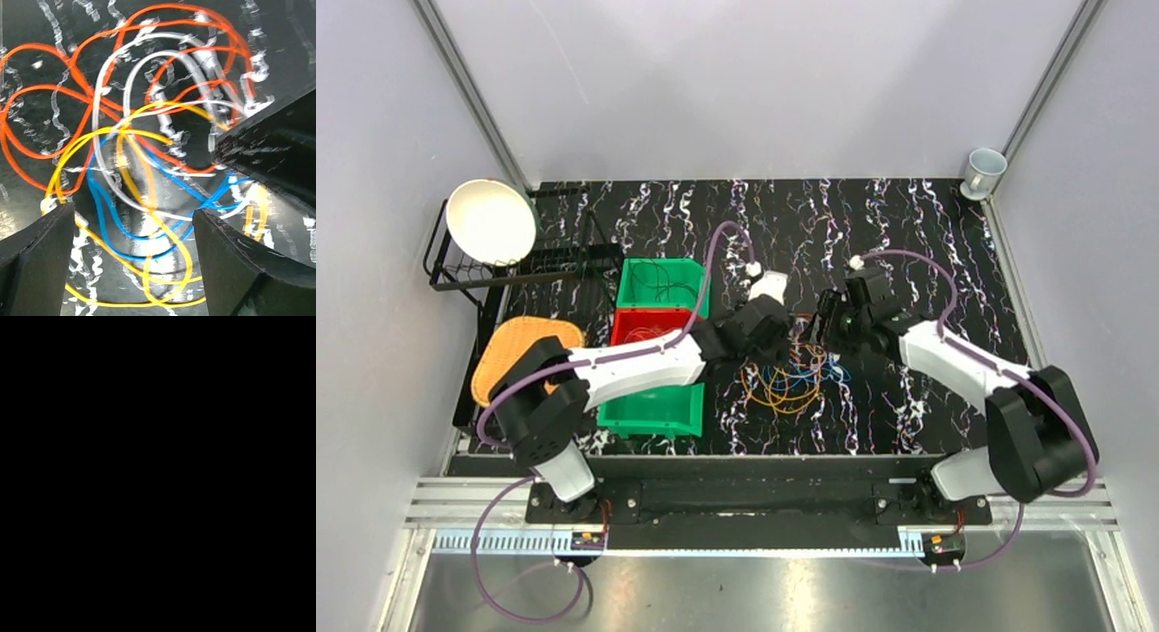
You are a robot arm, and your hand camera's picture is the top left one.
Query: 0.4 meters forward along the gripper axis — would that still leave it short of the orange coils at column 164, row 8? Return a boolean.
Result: False
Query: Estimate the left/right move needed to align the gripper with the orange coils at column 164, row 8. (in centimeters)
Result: Right: 1.8 centimeters.
